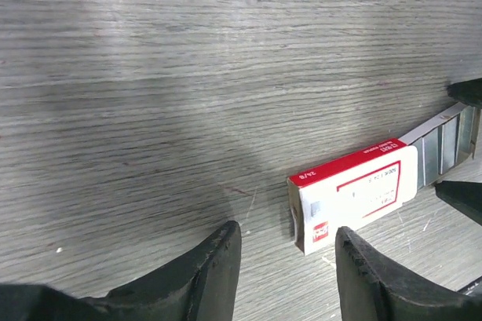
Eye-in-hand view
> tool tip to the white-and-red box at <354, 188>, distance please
4.1cm
